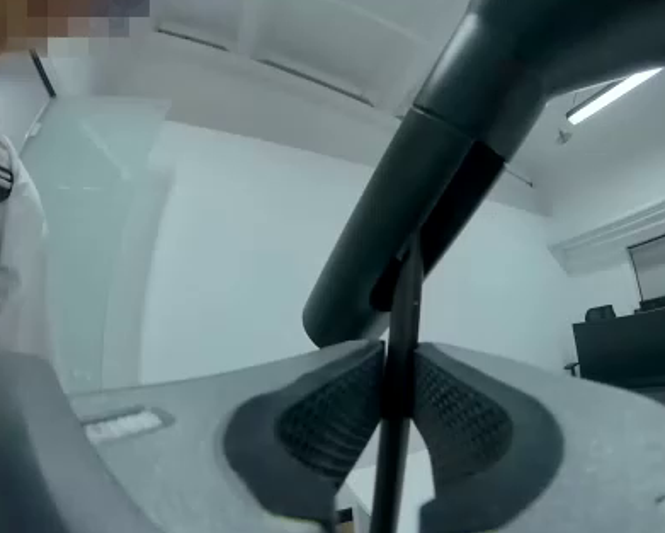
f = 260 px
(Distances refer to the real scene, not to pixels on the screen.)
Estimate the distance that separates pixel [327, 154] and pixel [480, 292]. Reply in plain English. It comes to 1.77 m.
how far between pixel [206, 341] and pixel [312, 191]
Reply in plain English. Best guess: 1.11 m.
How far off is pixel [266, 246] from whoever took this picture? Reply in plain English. Estimated at 1.55 m.
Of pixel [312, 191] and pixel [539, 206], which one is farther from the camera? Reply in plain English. Pixel [539, 206] is deeper.
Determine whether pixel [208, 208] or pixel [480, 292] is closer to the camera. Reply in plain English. Pixel [208, 208].
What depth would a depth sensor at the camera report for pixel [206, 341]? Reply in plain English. I'd estimate 1.34 m.
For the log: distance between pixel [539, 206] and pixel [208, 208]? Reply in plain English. The distance is about 4.04 m.
